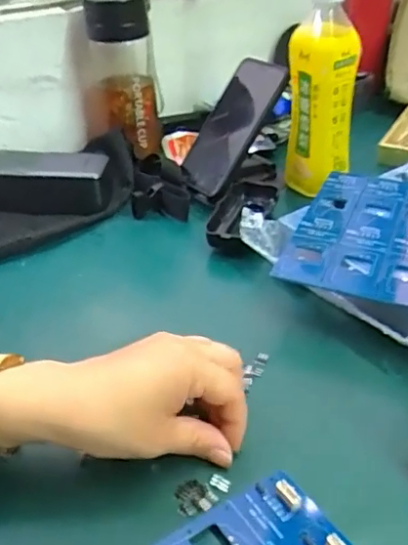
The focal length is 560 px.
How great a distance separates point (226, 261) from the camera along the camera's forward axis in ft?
1.748

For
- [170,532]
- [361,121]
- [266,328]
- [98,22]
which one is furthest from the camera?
[361,121]

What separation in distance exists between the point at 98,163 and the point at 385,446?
419 millimetres

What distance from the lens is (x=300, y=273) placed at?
0.435m

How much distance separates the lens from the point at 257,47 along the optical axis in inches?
31.28

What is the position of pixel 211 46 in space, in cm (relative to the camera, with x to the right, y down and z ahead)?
(1.0, -31.4, 77.1)

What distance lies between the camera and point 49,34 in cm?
63.1

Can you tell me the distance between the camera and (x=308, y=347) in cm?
45.3

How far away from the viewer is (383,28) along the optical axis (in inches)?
32.60

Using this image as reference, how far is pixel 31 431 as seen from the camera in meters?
0.316

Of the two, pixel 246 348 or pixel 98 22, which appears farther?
pixel 98 22

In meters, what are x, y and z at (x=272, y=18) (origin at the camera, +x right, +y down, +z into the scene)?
(0.095, -0.353, 0.765)

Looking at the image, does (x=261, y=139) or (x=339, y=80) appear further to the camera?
(x=261, y=139)

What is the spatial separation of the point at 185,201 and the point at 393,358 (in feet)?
0.917

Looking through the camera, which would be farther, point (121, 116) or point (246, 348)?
point (121, 116)

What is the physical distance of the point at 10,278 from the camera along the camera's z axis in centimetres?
55.2

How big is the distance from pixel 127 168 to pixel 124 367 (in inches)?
15.16

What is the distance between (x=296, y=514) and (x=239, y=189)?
36.4cm

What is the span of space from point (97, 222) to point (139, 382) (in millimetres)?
314

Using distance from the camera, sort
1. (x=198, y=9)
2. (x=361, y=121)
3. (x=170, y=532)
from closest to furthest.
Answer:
1. (x=170, y=532)
2. (x=198, y=9)
3. (x=361, y=121)

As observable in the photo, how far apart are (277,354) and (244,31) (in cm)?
50.1

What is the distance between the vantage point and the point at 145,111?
0.673m

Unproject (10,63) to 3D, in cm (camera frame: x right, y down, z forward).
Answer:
(-22.0, -23.7, 63.7)
